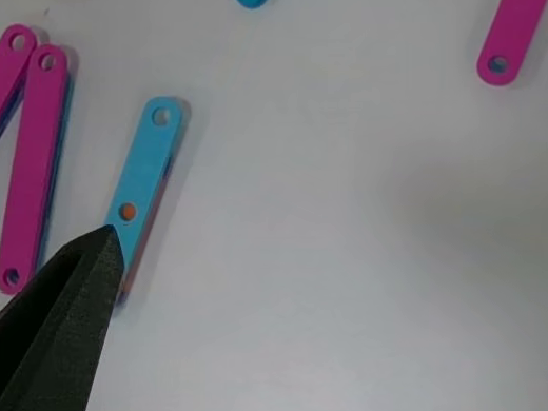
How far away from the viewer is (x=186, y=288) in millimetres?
348

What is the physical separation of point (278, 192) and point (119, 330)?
4.25 inches

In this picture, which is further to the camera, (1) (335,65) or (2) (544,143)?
(1) (335,65)

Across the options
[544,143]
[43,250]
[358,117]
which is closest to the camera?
[544,143]

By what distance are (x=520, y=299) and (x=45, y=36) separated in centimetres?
28.0

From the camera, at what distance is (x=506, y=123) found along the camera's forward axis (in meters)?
0.323

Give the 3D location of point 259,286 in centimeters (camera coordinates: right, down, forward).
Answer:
(-0.6, 4.0, 33.9)

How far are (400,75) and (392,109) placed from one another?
0.67 inches

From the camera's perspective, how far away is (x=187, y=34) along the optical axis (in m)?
0.367

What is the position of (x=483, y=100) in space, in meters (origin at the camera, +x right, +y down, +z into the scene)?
(0.100, -0.050, 0.327)

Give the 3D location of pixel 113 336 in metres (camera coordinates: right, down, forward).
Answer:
(-0.082, 0.068, 0.354)

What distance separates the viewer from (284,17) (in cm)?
35.6

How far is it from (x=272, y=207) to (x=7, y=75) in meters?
0.156

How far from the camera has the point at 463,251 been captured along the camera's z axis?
1.047 ft

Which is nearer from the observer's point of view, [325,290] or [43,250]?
[325,290]

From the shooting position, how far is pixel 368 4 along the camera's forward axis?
347mm

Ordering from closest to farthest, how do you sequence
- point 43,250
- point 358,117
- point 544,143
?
point 544,143 → point 358,117 → point 43,250

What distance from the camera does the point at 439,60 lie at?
1.099 feet

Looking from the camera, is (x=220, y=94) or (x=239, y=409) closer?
(x=239, y=409)

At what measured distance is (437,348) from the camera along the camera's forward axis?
0.315 meters

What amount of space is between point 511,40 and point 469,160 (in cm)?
5.8

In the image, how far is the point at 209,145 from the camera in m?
0.355

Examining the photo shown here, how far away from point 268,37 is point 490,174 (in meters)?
0.130
